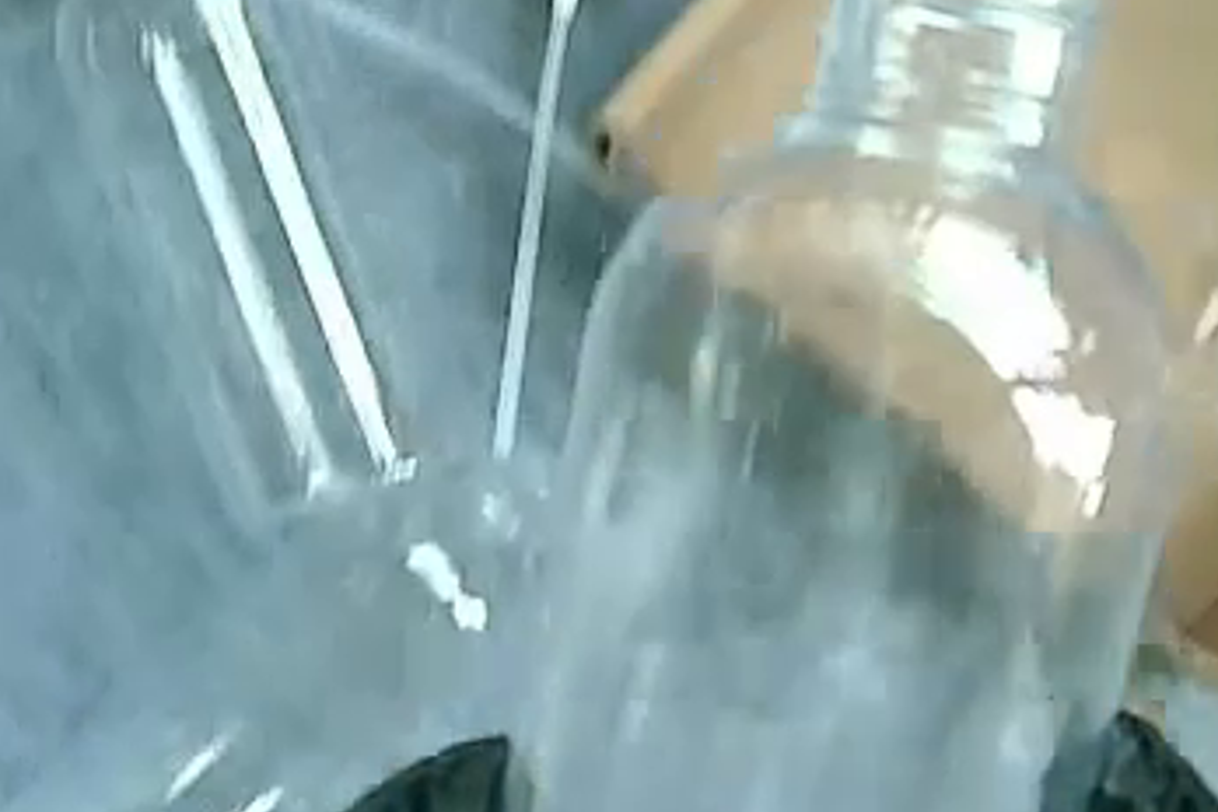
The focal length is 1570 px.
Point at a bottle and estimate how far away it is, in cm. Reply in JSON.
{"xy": [862, 491], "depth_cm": 12.6}
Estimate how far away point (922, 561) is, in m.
0.13
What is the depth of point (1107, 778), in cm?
12.0
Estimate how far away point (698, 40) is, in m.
0.24
